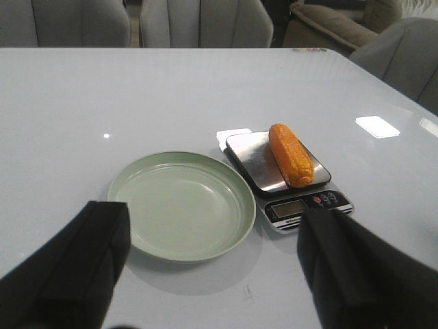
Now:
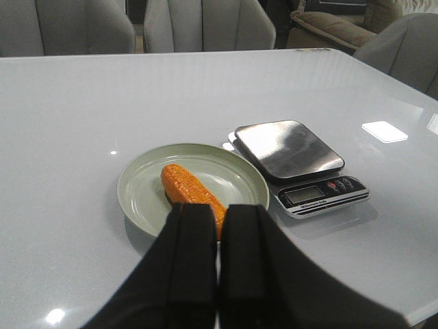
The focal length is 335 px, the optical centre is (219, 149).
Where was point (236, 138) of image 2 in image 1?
[227, 146]
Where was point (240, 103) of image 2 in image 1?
[233, 107]
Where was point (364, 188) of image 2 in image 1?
[348, 203]
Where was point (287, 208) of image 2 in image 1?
[272, 223]
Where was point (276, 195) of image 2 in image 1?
[263, 208]
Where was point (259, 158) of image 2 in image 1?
[248, 170]
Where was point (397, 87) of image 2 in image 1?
[390, 93]
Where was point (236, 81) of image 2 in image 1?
[230, 83]
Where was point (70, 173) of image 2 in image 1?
[61, 179]
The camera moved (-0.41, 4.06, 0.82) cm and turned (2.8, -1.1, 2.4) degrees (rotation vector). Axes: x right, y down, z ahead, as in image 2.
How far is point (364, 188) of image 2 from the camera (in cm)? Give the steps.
Match in image 1: (348, 203)
Lens distortion: small
Without the rotation = (348, 203) rotated by (-2.8, 1.1, -2.4) degrees = (359, 215)
Shift in y = 215 - 188 = 27 px
Pixels from centre = 215 - 149 = 66 px
Depth = (focal length * move down - pixels from centre * move ahead) / shift = (335 * 4.06 - 66 * 0.82) / 27 = (1360.1 - 54.12) / 27 = 1305.98 / 27 = 48.4 cm
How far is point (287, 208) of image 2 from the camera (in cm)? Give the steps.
Match in image 1: (272, 223)
Lens distortion: small
Without the rotation = (272, 223) rotated by (-2.8, 1.1, -2.4) degrees = (283, 238)
Shift in y = 238 - 208 = 30 px
Pixels from centre = 238 - 149 = 89 px
Depth = (focal length * move down - pixels from centre * move ahead) / shift = (335 * 4.06 - 89 * 0.82) / 30 = (1360.1 - 72.98) / 30 = 1287.12 / 30 = 42.9 cm
